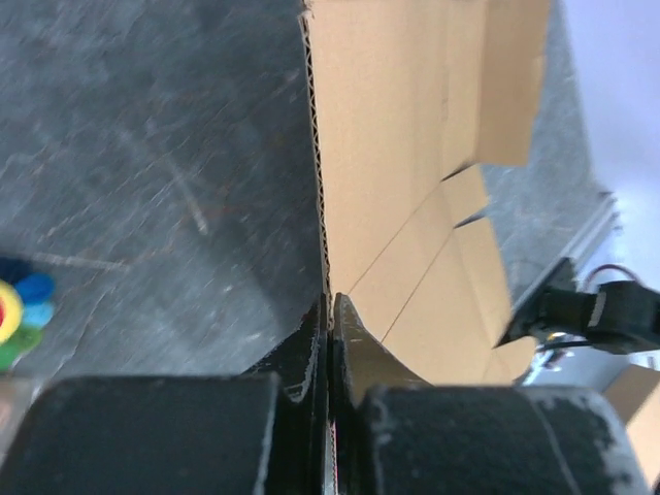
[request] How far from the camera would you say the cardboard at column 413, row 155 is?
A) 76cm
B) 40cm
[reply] B
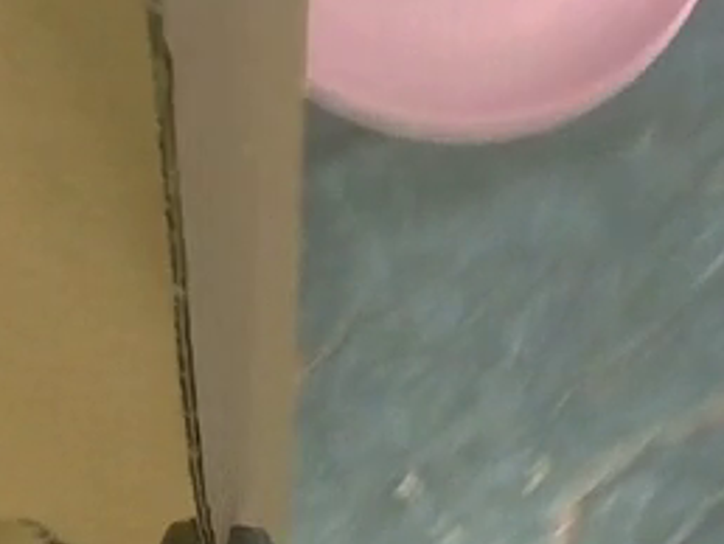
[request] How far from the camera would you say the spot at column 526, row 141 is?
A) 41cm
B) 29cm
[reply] A
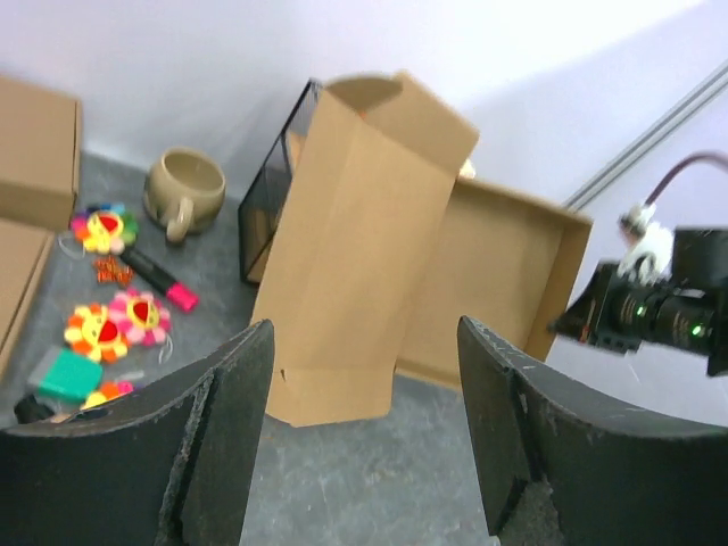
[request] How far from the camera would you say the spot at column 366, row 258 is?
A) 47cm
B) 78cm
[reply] A
